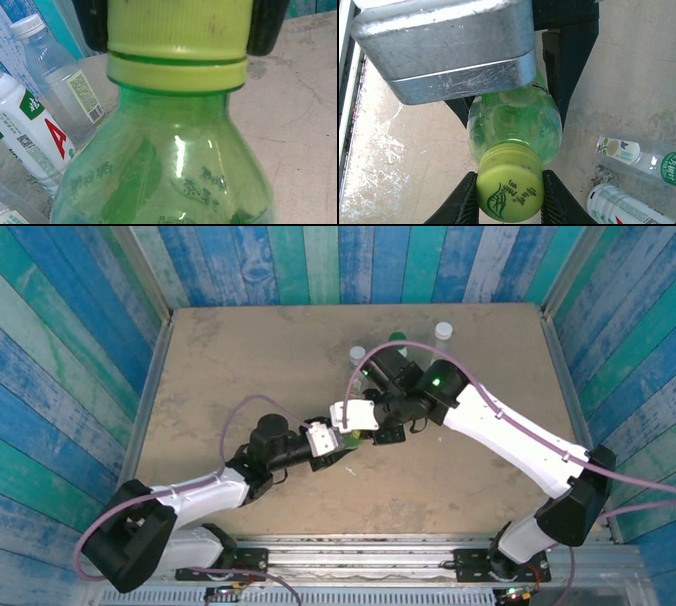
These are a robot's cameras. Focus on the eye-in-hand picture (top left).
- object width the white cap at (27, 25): 23 mm
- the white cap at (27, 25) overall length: 38 mm
